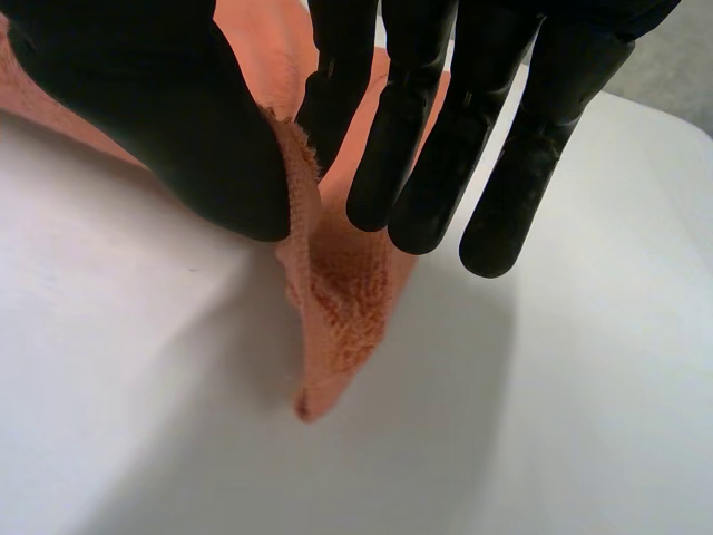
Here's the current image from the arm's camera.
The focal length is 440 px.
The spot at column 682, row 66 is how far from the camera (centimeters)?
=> 55.1 cm
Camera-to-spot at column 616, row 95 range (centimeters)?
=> 59.1 cm
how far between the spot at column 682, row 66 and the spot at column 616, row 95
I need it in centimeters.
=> 7.4 cm
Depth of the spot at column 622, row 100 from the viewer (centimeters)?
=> 55.9 cm
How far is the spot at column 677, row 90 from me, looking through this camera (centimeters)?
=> 56.6 cm
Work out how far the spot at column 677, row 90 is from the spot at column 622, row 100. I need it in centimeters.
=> 7.8 cm
